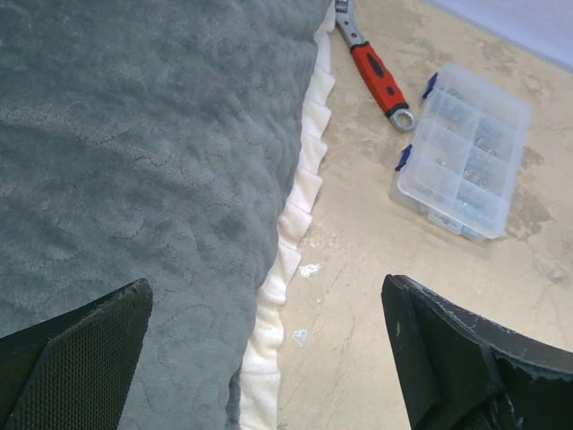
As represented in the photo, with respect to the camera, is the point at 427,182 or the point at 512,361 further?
the point at 427,182

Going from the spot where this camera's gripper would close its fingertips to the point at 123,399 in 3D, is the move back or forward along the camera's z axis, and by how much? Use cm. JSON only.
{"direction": "back", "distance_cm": 3.3}

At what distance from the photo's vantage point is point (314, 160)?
17.37 inches

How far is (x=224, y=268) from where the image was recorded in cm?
27.7

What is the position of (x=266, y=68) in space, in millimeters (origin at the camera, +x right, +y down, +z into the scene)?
(-17, -121, 320)

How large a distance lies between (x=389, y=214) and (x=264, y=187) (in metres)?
0.20

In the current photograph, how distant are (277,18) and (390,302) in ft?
0.92

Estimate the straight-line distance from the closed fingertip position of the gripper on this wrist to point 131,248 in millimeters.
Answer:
129

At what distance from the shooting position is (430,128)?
0.45 meters

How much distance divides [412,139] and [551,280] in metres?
0.26

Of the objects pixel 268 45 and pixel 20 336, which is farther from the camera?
pixel 268 45

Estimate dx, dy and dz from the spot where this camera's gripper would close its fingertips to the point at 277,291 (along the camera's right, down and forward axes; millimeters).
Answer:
(-3, 53, 249)

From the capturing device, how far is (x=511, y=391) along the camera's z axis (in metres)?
0.07

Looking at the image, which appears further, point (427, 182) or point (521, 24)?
point (521, 24)

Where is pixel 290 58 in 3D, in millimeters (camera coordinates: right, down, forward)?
(4, -140, 345)

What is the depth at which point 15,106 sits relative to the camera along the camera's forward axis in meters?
0.23

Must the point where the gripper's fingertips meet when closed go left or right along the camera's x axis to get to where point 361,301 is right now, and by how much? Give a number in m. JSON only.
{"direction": "right", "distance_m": 0.086}

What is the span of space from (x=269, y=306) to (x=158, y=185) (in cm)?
19.3

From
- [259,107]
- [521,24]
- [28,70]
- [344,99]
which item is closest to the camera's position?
[28,70]

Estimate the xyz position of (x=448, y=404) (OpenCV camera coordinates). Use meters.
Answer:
(0.039, 0.046, 0.091)

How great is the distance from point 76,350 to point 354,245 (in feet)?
1.20

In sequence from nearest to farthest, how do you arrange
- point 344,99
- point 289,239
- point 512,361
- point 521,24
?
point 512,361 < point 289,239 < point 344,99 < point 521,24

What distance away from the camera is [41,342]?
82mm

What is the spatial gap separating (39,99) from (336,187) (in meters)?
0.30

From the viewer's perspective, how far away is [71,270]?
0.23m

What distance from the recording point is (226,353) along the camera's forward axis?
29.4cm

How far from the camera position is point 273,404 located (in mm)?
360
